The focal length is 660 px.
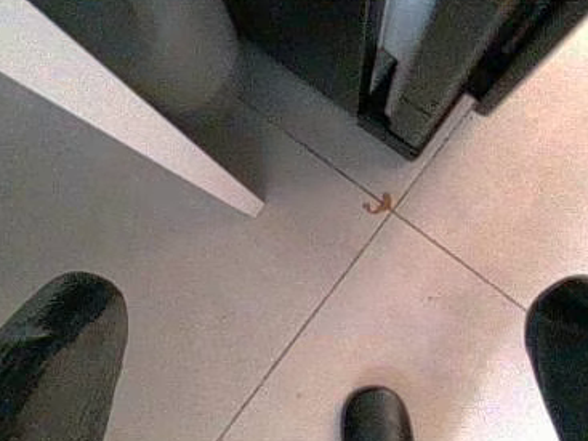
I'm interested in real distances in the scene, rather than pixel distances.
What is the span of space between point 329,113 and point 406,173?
0.310ft

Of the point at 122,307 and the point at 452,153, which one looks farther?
the point at 452,153

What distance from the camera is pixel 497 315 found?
62.3 cm

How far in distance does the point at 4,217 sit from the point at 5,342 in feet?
2.126

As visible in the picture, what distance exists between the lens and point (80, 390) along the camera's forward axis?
82 millimetres

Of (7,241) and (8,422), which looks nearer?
(8,422)

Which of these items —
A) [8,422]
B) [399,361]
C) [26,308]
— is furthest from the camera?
[399,361]

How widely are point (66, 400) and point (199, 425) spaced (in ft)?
1.920

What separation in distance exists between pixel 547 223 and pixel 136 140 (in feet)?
1.432

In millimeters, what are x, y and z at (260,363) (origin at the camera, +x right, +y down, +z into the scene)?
(-33, 140, 630)

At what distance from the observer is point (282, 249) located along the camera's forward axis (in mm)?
637

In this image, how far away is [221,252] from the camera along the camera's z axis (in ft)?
2.104

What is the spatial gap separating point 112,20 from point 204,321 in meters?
0.299

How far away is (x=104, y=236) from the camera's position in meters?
0.653

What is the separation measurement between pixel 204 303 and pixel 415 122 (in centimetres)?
26.9

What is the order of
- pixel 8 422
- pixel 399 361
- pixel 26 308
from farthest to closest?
pixel 399 361
pixel 26 308
pixel 8 422

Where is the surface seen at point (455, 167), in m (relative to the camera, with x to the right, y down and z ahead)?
(0.155, -0.050, 0.637)

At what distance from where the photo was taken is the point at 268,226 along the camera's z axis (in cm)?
64.1

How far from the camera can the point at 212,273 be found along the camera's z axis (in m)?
0.640

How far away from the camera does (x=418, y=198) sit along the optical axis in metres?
0.638

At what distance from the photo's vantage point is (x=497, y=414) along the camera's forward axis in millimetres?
613

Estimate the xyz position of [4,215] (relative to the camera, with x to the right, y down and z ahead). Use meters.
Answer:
(-0.297, -0.004, 0.668)

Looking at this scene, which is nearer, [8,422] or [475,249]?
[8,422]
